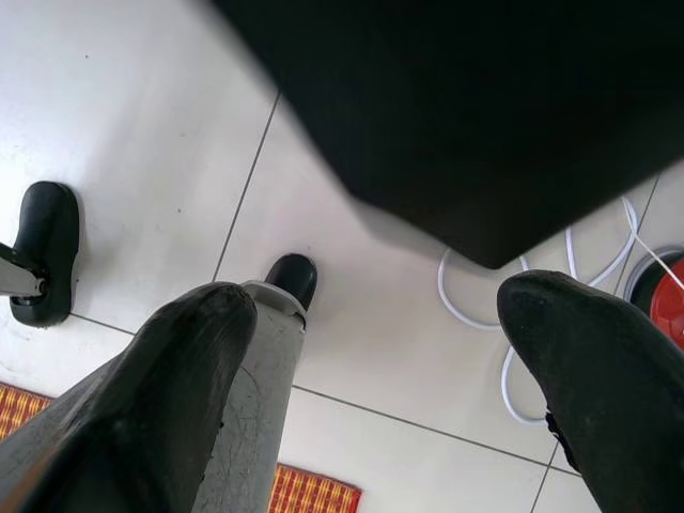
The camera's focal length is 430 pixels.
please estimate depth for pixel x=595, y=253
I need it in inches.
Approximately 26 inches
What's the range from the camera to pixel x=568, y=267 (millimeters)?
Approximately 648 millimeters
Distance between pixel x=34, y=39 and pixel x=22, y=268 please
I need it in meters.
Approximately 0.31 meters
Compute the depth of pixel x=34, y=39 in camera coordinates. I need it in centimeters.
Approximately 58 centimeters
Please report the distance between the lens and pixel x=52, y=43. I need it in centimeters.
Approximately 58 centimeters
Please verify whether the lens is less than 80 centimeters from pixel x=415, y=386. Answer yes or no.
Yes
